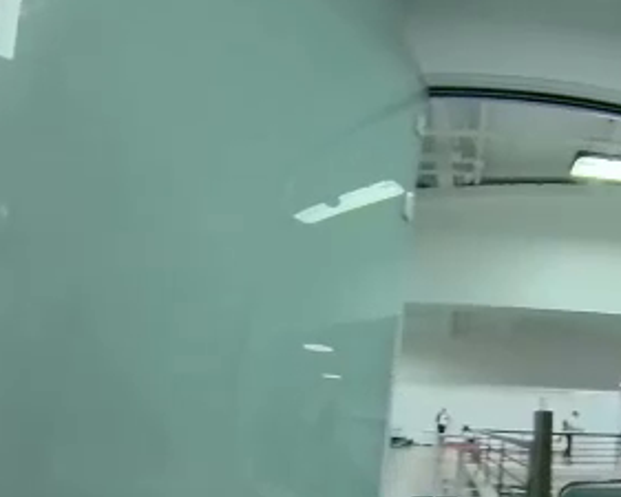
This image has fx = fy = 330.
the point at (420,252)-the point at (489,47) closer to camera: The point at (489,47)
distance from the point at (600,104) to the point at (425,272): 1.83 m
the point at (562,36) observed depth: 1.30 m
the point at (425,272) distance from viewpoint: 2.63 m
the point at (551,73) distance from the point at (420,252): 1.75 m
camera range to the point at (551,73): 1.17 m
